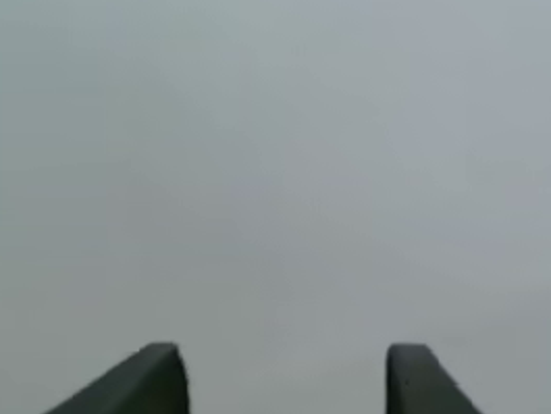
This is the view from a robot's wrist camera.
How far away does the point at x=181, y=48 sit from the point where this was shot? Its depth is about 290 mm.
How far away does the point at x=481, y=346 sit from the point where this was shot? Its depth is about 304 mm.
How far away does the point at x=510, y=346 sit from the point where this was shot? Its depth is about 301 mm.
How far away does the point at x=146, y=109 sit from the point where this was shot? Its depth is about 301 mm.
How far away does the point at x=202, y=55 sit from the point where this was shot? Its depth is about 289 mm.
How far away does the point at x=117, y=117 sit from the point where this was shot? Its depth is about 304 mm.
